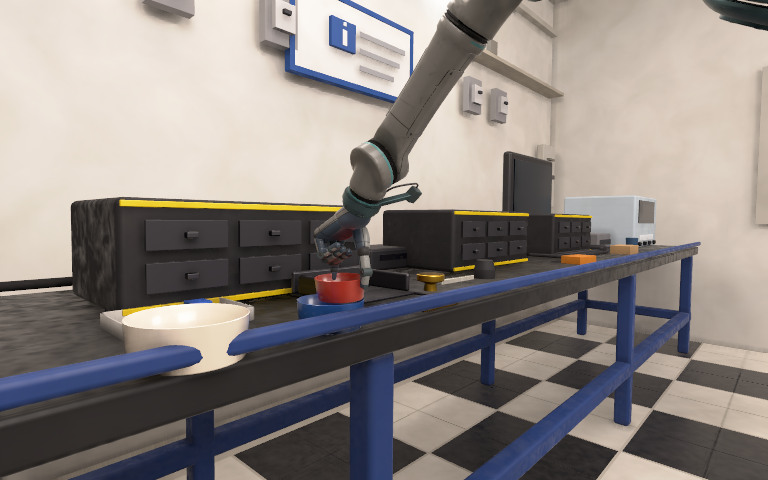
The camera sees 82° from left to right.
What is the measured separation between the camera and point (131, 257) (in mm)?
797

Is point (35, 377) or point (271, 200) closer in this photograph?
point (35, 377)

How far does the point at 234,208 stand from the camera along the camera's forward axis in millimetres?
934

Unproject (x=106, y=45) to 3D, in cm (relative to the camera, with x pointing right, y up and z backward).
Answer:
(-101.9, 71.5, -161.9)

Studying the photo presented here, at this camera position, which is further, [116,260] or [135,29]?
[135,29]

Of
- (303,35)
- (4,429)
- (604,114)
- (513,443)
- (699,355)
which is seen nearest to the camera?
(4,429)

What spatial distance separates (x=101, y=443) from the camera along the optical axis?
483mm

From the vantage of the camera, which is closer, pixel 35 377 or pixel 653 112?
pixel 35 377

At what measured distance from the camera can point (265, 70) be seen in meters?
2.102

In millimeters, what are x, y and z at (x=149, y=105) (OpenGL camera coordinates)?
(-923, 529, -1733)

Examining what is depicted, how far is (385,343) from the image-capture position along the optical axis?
81.5 cm

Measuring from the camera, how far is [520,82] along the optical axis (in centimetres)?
395.3

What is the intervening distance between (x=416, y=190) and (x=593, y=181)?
4057 mm

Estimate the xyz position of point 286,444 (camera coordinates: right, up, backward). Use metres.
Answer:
(-0.438, -0.918, -1.977)

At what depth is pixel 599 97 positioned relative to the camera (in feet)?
13.773

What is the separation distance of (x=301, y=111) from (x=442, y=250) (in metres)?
1.182

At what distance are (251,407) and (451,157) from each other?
2143 mm

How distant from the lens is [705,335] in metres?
3.688

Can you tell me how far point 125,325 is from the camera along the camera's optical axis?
54.6 cm

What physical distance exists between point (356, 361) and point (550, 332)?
3648mm

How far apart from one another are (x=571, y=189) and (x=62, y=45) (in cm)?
414.8

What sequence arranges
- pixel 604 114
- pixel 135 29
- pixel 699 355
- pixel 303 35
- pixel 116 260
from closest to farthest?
pixel 116 260 → pixel 135 29 → pixel 303 35 → pixel 699 355 → pixel 604 114

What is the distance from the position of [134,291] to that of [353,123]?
1908 mm
